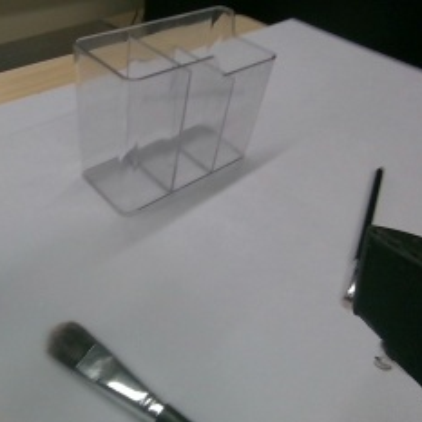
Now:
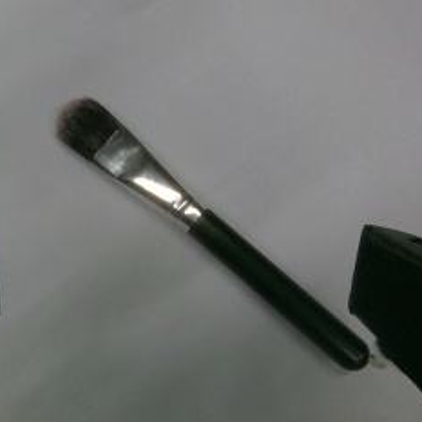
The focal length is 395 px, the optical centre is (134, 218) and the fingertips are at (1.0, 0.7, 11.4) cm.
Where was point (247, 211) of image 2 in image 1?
[200, 403]
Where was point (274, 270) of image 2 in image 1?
out of view
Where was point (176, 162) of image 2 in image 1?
[142, 369]
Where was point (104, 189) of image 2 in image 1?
[83, 393]
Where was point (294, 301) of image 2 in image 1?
out of view
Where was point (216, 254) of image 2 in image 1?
out of view
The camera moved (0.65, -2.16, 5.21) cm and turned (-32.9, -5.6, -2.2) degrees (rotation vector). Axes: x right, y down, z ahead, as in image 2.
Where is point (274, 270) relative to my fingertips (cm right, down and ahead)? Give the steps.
In image 1: out of view, so can't triangulate
Depth ≈ 13.7 cm
Right of the camera = (x - centre x) × depth / focal length = (274 - 134) × 13.7 / 395 = 4.9 cm
Down from the camera = (y - centre y) × depth / focal length = (270 - 218) × 13.7 / 395 = 1.8 cm
Offset = (right, down, depth) - fingertips = (4.9, 1.8, 13.7) - (1.0, 0.7, 11.4) = (3.9, 1.1, 2.3) cm
Between the fingers? no
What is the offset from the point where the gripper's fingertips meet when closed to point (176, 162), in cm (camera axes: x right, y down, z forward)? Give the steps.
In image 1: (142, 369)
Lens distortion: small, but the parallax is too slight for a reliable depth
Depth ≈ 15.4 cm
Right of the camera = (x - centre x) × depth / focal length = (176 - 134) × 15.4 / 395 = 1.6 cm
Down from the camera = (y - centre y) × depth / focal length = (162 - 218) × 15.4 / 395 = -2.2 cm
Offset = (right, down, depth) - fingertips = (1.6, -2.2, 15.4) - (1.0, 0.7, 11.4) = (0.6, -2.9, 4.0) cm
Between the fingers? no
